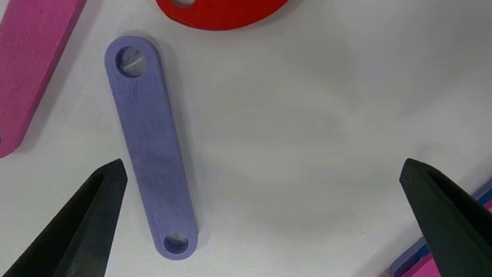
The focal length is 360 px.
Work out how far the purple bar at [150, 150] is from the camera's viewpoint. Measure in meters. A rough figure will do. It's roughly 0.13 meters from the lens.
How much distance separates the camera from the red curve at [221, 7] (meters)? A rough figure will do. Maybe 0.12 meters.
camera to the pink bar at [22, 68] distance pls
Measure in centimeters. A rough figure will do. Roughly 12 centimeters from the viewpoint.
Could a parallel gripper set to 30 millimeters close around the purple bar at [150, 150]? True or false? true
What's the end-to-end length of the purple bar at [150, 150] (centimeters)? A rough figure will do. Maybe 9 centimeters.
